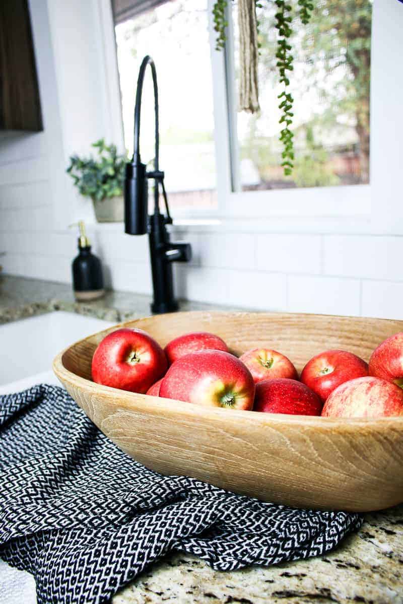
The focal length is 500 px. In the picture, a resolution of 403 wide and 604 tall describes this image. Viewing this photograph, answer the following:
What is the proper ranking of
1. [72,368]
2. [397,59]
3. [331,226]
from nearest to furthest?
[72,368], [397,59], [331,226]

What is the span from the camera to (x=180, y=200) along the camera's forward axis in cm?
197

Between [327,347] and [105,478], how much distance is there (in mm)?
366

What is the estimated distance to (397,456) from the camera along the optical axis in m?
0.43

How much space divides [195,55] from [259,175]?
0.50 m

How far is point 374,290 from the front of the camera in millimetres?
1276

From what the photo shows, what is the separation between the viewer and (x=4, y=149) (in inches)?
98.0

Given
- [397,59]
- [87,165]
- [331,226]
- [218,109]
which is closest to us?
[397,59]

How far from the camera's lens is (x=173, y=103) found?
6.24ft

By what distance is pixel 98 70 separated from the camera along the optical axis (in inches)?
83.4

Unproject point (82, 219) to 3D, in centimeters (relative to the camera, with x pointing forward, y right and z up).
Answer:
(219, -52, 36)

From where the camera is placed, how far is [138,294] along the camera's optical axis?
1958 millimetres

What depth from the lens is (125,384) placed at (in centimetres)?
66

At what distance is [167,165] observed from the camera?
6.60ft

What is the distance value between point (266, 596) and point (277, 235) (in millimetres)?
1150

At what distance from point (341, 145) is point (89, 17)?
3.95ft

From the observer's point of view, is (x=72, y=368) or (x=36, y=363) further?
(x=36, y=363)

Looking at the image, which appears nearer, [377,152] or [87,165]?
[377,152]

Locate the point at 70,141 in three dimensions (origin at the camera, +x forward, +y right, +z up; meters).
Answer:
(2.10, -0.56, 0.68)

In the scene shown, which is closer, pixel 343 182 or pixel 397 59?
pixel 397 59

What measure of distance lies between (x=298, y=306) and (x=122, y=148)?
115 centimetres

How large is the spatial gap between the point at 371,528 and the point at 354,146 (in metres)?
1.45

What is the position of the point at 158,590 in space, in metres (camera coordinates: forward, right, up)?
(0.45, -0.04, -0.26)
